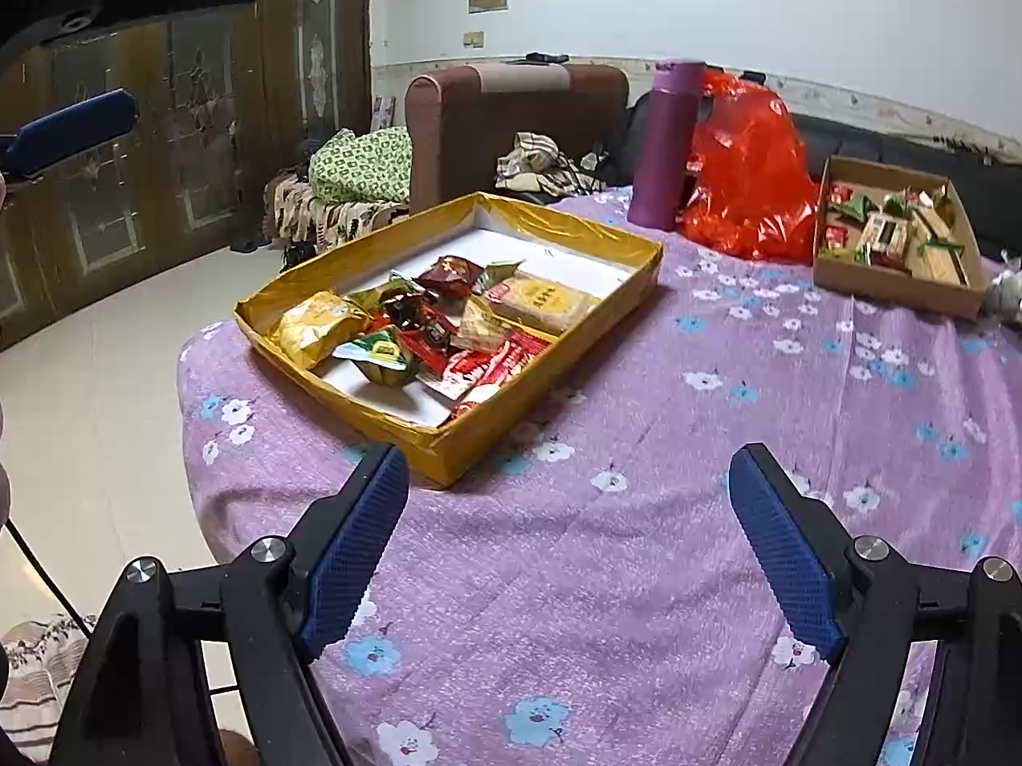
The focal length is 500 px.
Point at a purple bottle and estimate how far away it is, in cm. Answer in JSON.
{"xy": [680, 79], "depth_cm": 53.0}
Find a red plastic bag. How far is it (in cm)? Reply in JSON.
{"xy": [751, 206], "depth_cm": 54.5}
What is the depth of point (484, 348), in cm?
33.2
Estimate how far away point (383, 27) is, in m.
2.83
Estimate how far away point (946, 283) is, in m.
0.39
